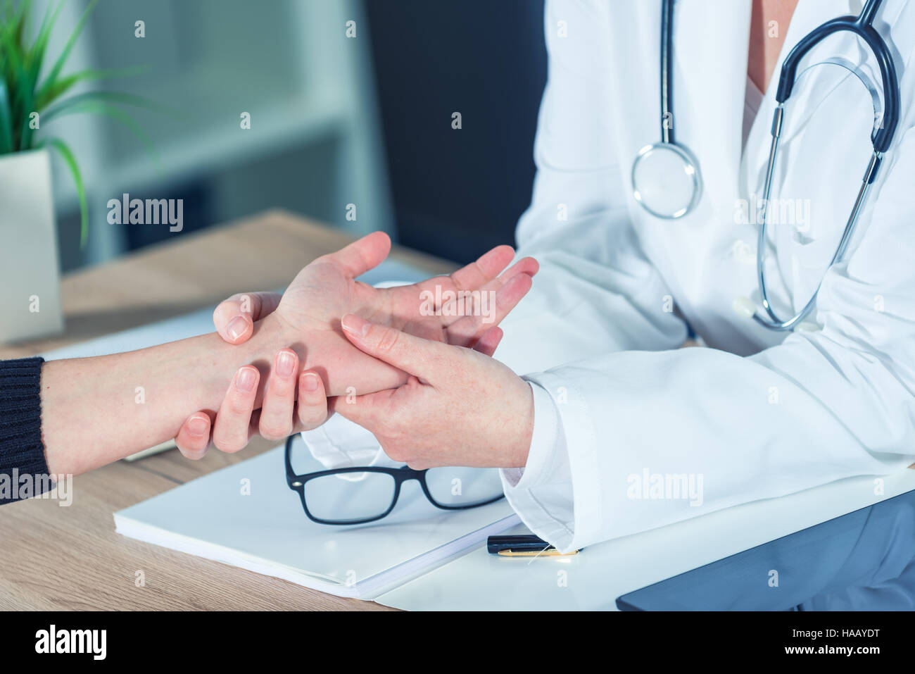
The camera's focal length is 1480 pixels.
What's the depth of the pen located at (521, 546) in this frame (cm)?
84.2 cm
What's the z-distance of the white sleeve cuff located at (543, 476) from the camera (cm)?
85.7 cm
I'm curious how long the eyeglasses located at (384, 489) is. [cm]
13.1 cm
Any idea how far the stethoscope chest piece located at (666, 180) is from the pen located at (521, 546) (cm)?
31.6 cm
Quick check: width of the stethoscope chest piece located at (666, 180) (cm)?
5.0 cm
